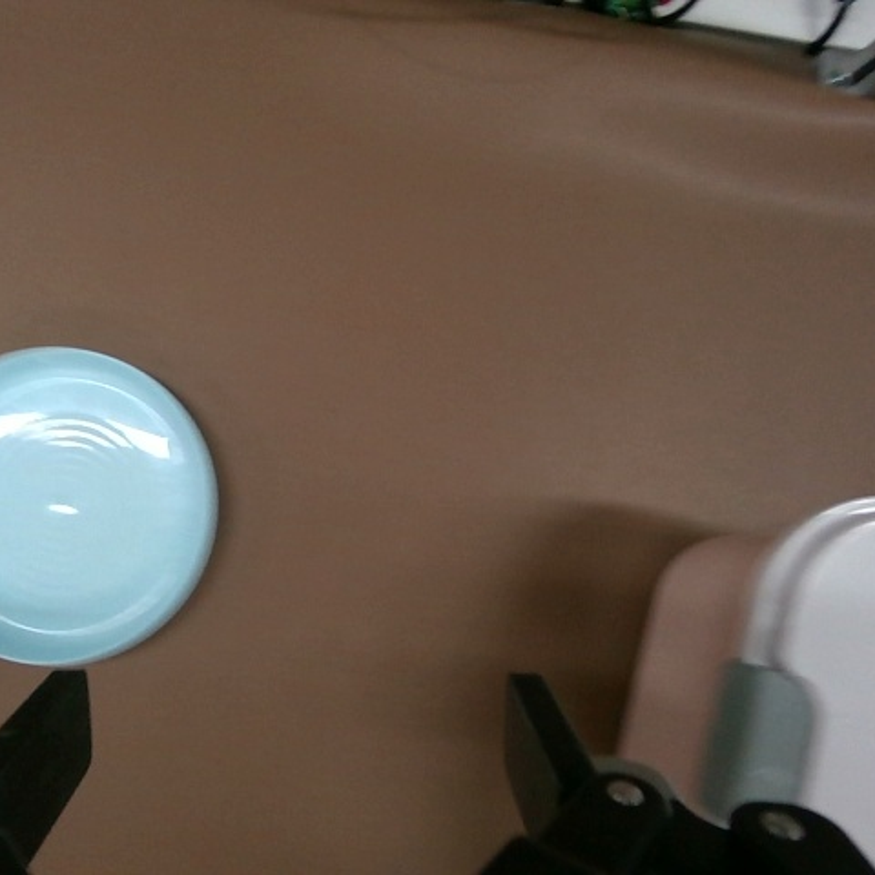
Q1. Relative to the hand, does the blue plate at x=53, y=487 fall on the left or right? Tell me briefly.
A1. Left, no doubt.

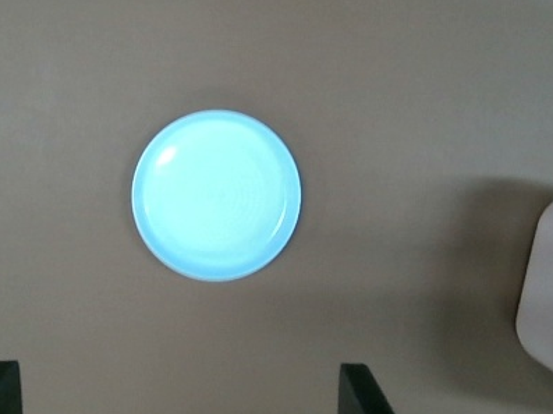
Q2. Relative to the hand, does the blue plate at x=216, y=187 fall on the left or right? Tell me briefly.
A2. Right, no doubt.

